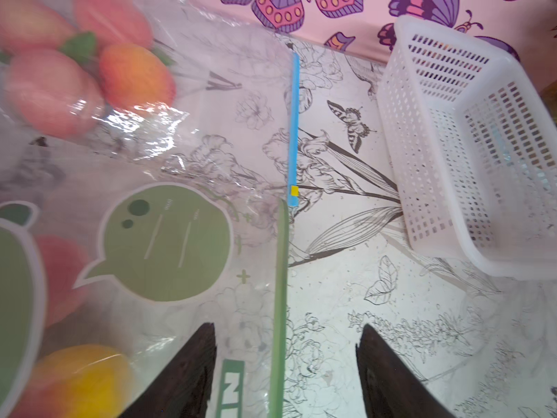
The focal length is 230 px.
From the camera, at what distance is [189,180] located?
28.0 centimetres

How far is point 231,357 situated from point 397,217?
275 millimetres

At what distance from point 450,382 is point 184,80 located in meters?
0.496

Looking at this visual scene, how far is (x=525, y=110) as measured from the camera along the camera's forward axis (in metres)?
0.366

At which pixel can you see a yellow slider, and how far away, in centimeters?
(294, 191), 30.4 centimeters

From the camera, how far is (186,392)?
77 mm

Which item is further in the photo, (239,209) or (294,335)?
(239,209)

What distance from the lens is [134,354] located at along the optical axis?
0.216 metres

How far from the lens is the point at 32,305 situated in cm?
15.1

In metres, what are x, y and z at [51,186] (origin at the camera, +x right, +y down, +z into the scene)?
(-0.226, -0.021, 0.243)

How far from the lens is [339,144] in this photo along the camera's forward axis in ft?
1.173

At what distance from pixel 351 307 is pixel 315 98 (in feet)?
0.974

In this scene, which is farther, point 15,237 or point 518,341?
point 518,341

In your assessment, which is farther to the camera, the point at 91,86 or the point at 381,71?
the point at 381,71

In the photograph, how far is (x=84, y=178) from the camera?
25.2cm

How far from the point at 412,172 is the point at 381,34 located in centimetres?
29.8

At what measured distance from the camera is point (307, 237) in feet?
0.965

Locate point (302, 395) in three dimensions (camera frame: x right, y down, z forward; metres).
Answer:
(0.024, 0.175, 0.237)
